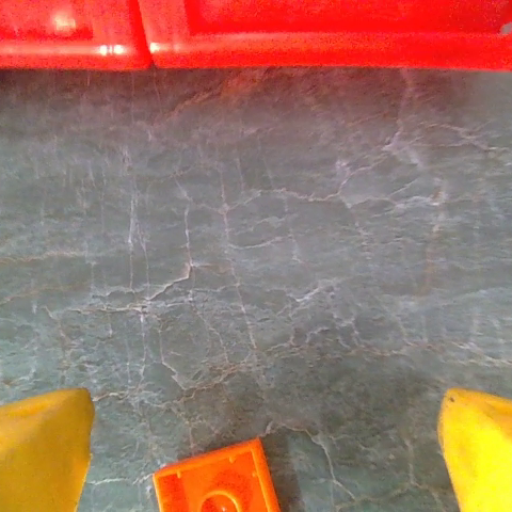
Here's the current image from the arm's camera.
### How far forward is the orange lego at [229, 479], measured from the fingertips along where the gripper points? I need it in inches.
0.4

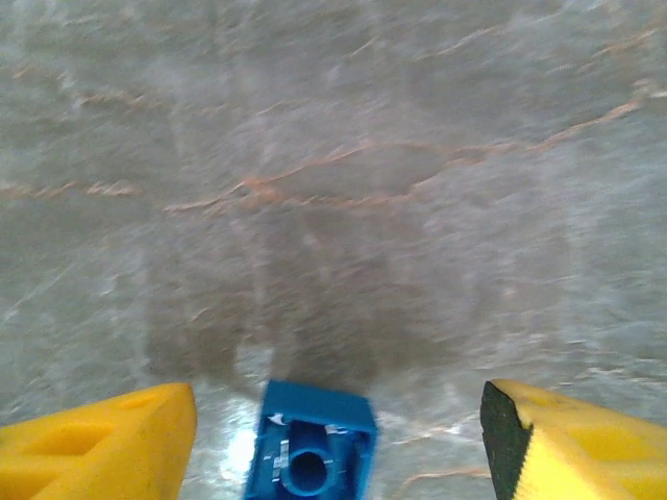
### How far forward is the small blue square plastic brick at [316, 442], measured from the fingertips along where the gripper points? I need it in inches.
0.2

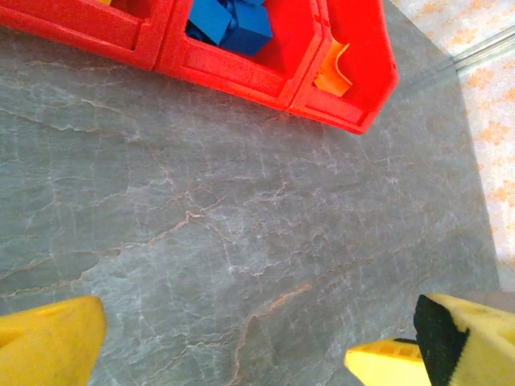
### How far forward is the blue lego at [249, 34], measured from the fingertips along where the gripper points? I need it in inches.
9.4

